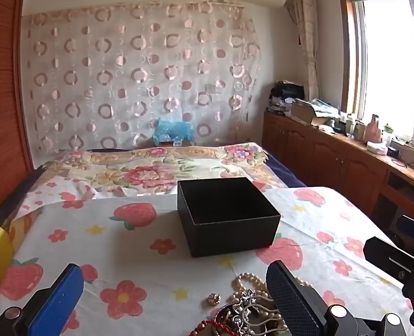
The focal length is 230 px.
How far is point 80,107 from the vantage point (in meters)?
1.85

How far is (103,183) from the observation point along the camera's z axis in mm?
1066

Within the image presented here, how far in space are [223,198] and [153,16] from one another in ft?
6.74

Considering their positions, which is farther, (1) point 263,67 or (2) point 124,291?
(1) point 263,67

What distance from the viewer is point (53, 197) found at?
0.80 m

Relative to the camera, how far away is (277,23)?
2046 mm

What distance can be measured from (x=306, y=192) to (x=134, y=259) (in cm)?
41.3

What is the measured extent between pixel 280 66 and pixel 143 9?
1495 mm

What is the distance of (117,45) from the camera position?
175.3 cm

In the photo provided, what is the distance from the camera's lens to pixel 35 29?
4.586ft

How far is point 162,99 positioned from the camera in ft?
6.86

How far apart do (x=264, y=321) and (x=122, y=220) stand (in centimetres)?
27.3

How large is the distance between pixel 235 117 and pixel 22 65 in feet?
7.20

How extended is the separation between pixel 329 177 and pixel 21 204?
1866 millimetres

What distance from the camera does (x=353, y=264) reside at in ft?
0.94

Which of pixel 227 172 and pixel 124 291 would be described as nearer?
pixel 124 291

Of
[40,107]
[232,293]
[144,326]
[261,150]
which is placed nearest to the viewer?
[144,326]

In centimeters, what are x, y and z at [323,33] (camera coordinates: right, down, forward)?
(120.8, -138.3, 179.2)

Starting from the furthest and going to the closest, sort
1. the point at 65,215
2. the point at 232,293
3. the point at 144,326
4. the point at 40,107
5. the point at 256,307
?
1. the point at 40,107
2. the point at 65,215
3. the point at 232,293
4. the point at 256,307
5. the point at 144,326

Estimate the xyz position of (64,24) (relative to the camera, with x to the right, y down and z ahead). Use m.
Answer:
(-1.222, -1.413, 1.499)

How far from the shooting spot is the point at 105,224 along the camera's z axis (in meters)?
0.34

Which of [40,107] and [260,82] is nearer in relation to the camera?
[40,107]

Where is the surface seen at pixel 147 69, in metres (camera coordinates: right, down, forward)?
(-0.510, -0.927, 1.928)
